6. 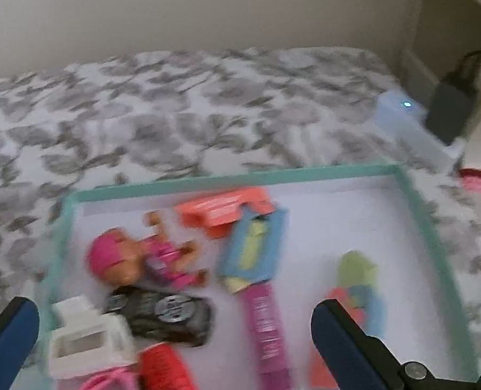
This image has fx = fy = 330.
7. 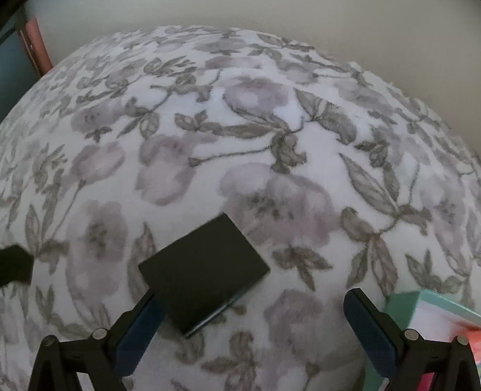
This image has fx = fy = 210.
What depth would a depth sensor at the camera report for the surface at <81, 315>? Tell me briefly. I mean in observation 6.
Its depth is about 178 millimetres.

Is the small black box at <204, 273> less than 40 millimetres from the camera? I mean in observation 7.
no

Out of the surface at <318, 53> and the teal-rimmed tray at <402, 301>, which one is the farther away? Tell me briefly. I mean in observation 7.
The surface at <318, 53> is deeper.

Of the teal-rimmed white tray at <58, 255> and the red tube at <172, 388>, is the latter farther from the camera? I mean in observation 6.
no

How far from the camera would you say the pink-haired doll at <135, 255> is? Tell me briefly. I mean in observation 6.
About 208 millimetres from the camera.

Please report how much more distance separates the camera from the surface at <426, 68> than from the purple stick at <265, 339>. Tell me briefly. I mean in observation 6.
Depth difference is 275 millimetres.

